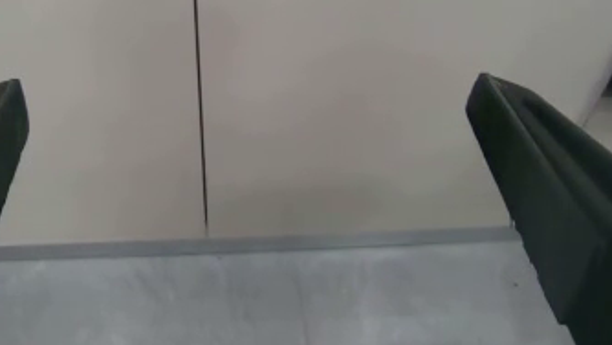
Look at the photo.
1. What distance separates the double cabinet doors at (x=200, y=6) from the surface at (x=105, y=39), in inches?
3.6 inches
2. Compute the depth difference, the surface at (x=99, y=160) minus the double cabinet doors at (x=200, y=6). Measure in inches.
4.8 inches
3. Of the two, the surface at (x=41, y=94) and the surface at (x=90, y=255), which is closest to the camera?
the surface at (x=41, y=94)
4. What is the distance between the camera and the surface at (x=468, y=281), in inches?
34.9 inches
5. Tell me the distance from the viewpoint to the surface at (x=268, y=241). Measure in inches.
33.1 inches
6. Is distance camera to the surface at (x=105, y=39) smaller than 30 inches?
yes
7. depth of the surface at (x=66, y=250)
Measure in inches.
32.6 inches
